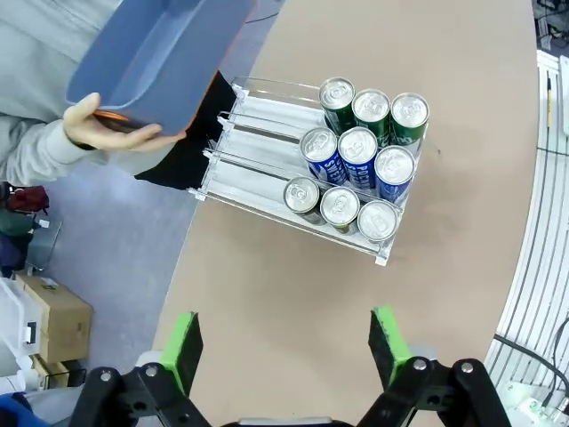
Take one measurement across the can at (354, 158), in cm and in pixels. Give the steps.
Real size ≈ 4.2 cm
Edges: (341, 158), (374, 158)
Size in the image = 374 - 341 = 33 px
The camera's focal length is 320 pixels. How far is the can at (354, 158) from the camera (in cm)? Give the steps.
Distance = focal length · real size / size in the image = 320 · 4.2 / 33 = 40.7 cm
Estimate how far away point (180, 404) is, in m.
0.083
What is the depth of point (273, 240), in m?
0.562
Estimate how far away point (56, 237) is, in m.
2.004
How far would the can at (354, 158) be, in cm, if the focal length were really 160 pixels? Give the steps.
Distance = focal length · real size / size in the image = 160 · 4.2 / 33 = 20.4 cm
